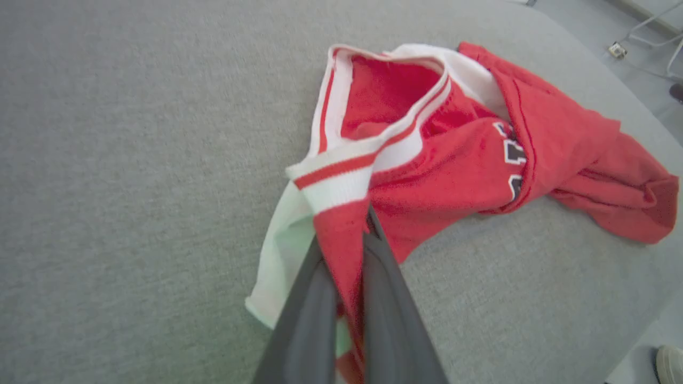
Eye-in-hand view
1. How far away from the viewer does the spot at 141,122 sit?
About 143 millimetres
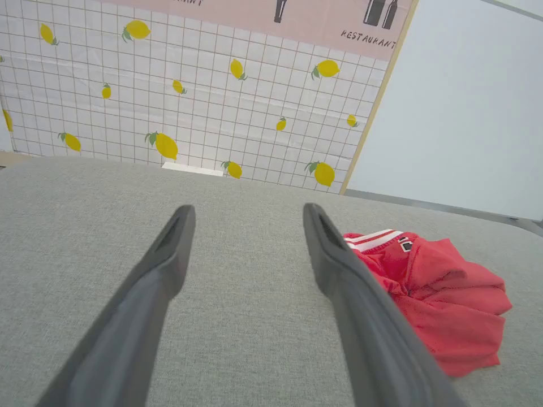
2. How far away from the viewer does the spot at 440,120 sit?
About 1187 millimetres
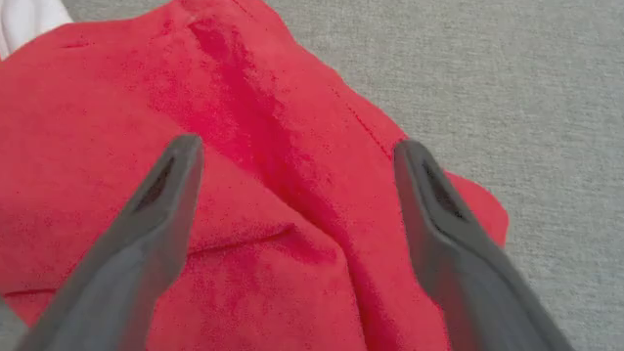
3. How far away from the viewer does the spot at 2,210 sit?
About 144 millimetres
